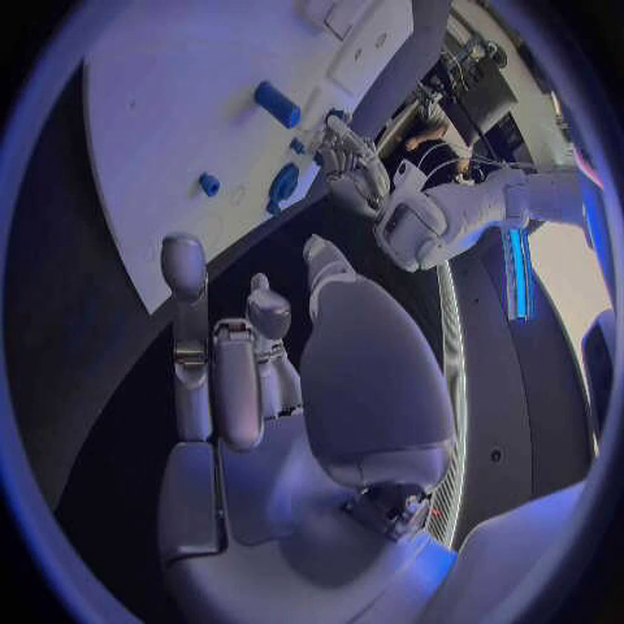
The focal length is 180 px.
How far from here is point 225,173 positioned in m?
0.136

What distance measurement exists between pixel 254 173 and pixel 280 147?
4.4cm

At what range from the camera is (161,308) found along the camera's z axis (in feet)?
0.650

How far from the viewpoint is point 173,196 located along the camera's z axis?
99mm

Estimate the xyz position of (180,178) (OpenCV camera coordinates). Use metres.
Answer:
(-0.091, -0.076, 0.093)

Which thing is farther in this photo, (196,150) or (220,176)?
(220,176)

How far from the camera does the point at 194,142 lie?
82mm

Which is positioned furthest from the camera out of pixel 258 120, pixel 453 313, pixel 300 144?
pixel 453 313

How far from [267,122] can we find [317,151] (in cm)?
18.5

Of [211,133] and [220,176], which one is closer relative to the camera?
[211,133]

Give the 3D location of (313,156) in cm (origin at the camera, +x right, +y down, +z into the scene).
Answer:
(1.3, -23.2, 28.1)

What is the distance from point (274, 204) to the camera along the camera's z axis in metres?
0.277

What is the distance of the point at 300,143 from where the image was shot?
0.198 m

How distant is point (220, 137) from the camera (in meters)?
0.098

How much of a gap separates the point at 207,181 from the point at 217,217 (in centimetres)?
7.6

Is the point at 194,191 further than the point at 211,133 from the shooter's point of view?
Yes

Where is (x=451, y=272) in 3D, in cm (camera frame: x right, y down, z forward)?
(217.2, -47.1, 208.4)

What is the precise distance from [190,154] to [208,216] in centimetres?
8.0

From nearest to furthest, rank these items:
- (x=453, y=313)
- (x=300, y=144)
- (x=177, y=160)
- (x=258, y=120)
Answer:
(x=177, y=160) → (x=258, y=120) → (x=300, y=144) → (x=453, y=313)

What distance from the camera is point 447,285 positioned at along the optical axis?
1.958 metres

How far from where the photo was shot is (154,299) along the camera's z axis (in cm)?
16.2

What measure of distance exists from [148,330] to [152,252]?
0.136 metres

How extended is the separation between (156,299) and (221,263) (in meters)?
0.136
